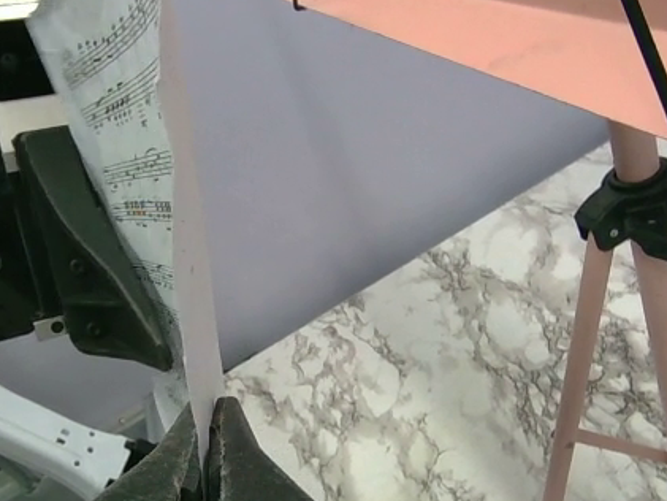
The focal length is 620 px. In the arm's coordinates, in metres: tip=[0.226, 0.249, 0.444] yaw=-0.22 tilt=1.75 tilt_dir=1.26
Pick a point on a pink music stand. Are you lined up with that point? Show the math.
Pink music stand: pixel (528, 13)
Where the gripper would land if lowered vertically: below the image
Error right in the image ≈ 0.126 m
Error up in the image ≈ 0.146 m
Image right, in the arm's axes = (cos(yaw), sin(yaw)) = (cos(-0.22), sin(-0.22)) = (0.976, -0.218)
Image up, in the arm's axes = (-sin(yaw), cos(yaw)) = (0.218, 0.976)
Move = error right × image right + error up × image up = 0.126 × (0.976, -0.218) + 0.146 × (0.218, 0.976) = (0.155, 0.115) m
Goal = tip + move = (0.226, 0.249) + (0.155, 0.115) = (0.381, 0.364) m
Distance to move = √(0.155² + 0.115²) = 0.193 m
Lined up (within 0.02 m)? 0.193 ≥ 0.02, so no
